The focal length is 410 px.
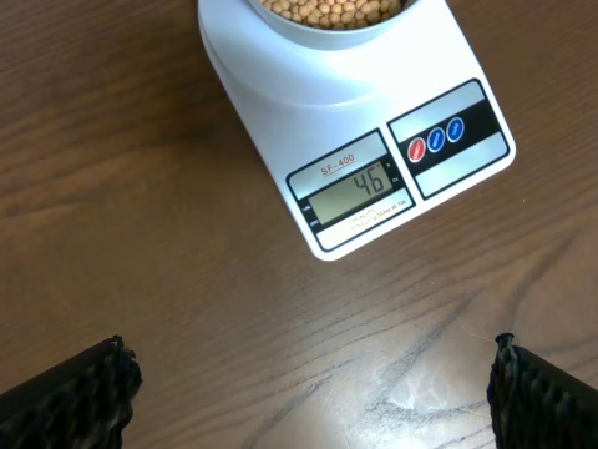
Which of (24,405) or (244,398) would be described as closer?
(24,405)

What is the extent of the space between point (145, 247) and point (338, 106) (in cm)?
15.5

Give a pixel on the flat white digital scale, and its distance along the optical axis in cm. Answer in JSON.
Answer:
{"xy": [339, 125], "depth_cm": 25.2}

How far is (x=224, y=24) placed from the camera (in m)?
0.234

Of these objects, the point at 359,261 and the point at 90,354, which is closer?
the point at 90,354

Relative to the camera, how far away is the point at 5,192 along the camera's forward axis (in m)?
0.274

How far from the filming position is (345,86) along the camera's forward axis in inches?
9.39

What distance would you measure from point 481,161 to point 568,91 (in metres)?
0.091

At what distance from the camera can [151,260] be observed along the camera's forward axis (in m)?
0.272

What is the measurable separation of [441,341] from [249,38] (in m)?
0.227

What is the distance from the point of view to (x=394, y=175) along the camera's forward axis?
25.6 cm

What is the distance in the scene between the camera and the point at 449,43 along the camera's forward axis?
0.833ft

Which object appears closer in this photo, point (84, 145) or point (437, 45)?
point (437, 45)

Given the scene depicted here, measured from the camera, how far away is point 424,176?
10.12 inches

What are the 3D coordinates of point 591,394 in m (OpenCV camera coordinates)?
(0.053, 0.031, 0.070)

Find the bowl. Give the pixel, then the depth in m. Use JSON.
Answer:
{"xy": [327, 36], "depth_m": 0.209}

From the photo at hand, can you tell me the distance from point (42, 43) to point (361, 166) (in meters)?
0.229

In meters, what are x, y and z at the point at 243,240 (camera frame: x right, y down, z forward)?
(-0.037, 0.010, 0.273)

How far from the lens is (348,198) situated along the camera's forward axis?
25.5 centimetres
